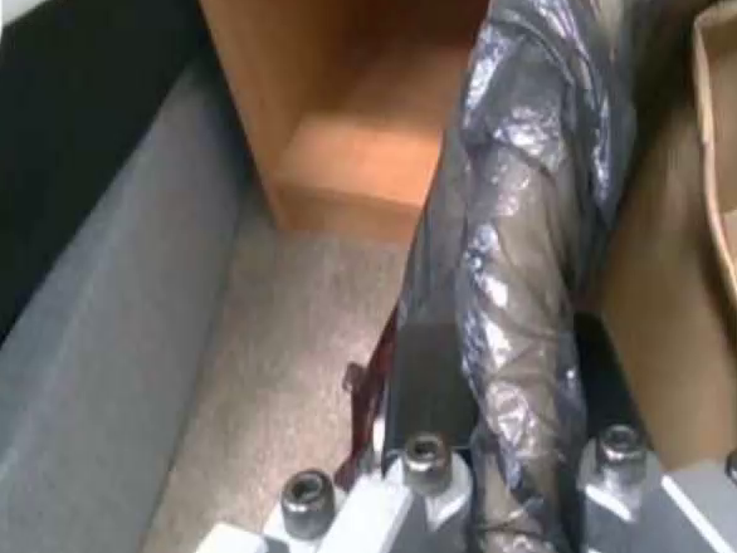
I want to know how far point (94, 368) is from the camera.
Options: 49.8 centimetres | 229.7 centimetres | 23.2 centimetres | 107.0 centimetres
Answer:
49.8 centimetres
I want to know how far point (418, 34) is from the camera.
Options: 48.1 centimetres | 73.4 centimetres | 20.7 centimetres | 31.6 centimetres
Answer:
73.4 centimetres
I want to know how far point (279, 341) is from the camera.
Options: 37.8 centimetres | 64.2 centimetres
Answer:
64.2 centimetres
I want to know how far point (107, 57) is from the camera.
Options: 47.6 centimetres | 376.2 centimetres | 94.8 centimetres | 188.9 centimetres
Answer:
47.6 centimetres
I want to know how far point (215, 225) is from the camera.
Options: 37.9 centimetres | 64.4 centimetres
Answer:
64.4 centimetres
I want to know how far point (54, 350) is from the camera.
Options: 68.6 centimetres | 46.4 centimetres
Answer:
46.4 centimetres
